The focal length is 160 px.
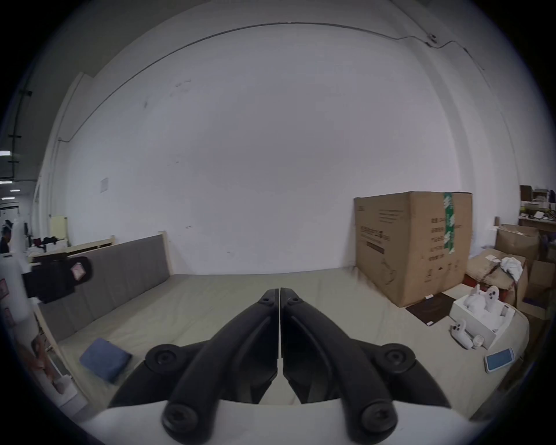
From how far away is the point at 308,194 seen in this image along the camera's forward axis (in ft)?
3.64

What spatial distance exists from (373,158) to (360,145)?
133 mm

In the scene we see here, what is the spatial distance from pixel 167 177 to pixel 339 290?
1523mm

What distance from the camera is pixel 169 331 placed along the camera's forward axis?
1.612 feet

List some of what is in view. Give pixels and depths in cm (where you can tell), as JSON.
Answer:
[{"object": "cardboard box", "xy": [412, 247], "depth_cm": 50.6}, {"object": "bed", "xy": [210, 304], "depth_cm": 74.2}, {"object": "headboard", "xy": [126, 271]}, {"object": "folded blue cloth", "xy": [104, 358]}]

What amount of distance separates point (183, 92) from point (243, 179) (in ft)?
3.85

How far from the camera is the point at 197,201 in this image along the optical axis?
1167 mm

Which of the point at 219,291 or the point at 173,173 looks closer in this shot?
the point at 219,291

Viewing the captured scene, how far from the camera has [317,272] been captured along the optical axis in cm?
108.2

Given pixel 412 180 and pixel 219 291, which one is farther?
pixel 412 180

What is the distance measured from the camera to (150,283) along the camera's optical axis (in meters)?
0.91

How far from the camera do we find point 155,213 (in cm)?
119.4

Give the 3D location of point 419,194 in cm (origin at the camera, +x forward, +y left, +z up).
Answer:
(48.3, -55.7, 11.2)

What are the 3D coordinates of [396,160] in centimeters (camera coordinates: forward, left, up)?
(101.9, -93.3, 49.1)

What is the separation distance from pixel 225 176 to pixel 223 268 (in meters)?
0.70

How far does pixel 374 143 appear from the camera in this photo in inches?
40.29

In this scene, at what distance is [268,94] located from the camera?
1053mm
